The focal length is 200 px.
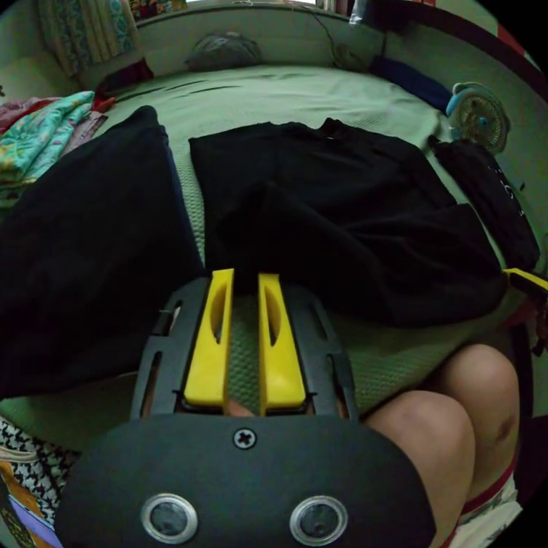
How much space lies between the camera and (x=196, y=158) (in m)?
0.345

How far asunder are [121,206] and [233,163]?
21.5cm

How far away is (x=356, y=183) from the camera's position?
341 millimetres

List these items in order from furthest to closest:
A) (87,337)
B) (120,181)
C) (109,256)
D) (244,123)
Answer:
1. (244,123)
2. (120,181)
3. (109,256)
4. (87,337)

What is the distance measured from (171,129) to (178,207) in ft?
1.313

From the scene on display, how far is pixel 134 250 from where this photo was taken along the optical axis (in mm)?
191

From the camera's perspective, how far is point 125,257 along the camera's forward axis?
0.605 ft

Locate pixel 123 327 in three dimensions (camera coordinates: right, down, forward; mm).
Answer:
(-156, 55, 171)

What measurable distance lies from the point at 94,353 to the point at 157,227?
0.531ft

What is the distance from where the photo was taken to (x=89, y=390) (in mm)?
173

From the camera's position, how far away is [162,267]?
205 mm

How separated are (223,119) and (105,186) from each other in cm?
40.0

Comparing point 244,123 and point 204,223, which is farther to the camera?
point 244,123

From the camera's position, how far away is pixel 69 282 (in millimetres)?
150

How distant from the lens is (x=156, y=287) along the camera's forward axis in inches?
7.73

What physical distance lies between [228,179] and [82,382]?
35.6cm

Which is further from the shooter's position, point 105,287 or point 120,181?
point 120,181

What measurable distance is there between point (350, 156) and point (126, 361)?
508 millimetres

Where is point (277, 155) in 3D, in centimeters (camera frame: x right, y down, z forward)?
(1.3, -23.1, 36.0)

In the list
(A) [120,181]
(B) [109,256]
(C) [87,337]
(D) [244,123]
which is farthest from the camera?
(D) [244,123]

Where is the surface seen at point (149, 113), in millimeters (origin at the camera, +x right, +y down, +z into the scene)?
(-240, -334, 288)

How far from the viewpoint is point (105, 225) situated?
0.187 meters

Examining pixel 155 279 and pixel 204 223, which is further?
pixel 204 223
